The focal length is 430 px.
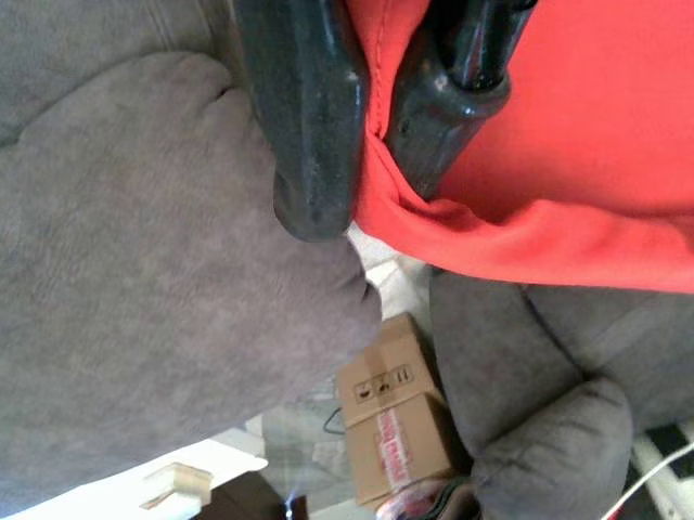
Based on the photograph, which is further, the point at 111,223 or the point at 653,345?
the point at 653,345

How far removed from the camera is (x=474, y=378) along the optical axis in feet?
2.596

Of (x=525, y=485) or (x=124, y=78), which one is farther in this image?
(x=525, y=485)

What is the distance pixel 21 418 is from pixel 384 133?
35.9 centimetres

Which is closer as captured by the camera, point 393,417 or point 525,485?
point 525,485

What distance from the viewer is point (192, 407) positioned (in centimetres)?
31.5

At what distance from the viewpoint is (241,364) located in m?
0.296

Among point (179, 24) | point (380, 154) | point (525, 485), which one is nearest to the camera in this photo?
point (380, 154)

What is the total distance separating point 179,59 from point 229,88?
0.039m

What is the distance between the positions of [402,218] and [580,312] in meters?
0.802

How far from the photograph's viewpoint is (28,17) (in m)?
0.263

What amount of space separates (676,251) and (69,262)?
11.40 inches

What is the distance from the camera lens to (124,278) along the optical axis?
0.257 metres

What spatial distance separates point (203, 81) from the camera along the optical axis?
264 millimetres

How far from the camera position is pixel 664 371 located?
0.724m

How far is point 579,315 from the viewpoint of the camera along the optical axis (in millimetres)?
753

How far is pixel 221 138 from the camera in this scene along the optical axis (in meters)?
0.253

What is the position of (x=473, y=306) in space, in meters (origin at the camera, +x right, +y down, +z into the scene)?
(0.256, 0.097, 0.886)

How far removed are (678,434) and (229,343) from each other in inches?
39.27

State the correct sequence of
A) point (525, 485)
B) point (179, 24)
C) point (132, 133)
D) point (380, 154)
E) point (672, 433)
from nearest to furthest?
point (380, 154)
point (132, 133)
point (179, 24)
point (525, 485)
point (672, 433)

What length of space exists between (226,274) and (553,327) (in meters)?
0.694

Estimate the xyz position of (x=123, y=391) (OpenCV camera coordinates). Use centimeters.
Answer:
(-15.6, 9.1, 29.2)

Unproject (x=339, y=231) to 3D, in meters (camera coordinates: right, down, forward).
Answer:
(-0.002, -0.005, 0.079)
